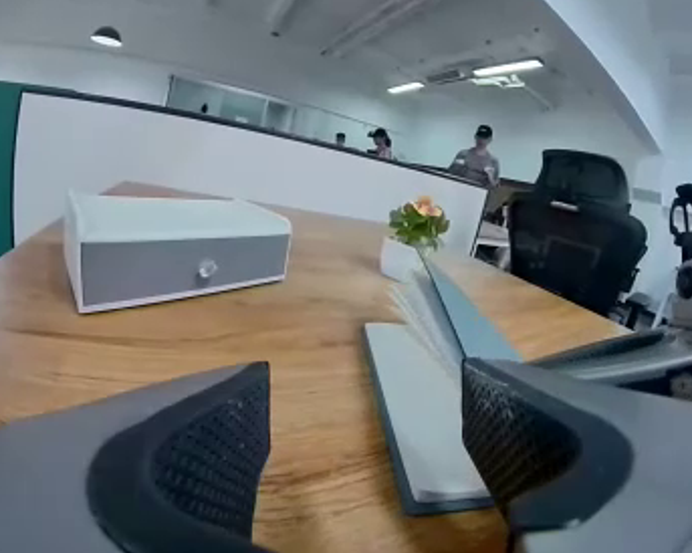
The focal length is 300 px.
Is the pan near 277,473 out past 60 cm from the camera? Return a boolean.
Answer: No pan in view, so I can't say.
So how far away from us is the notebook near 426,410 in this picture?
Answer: Depth: 23 cm.
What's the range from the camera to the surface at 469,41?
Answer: Maybe 351 cm.
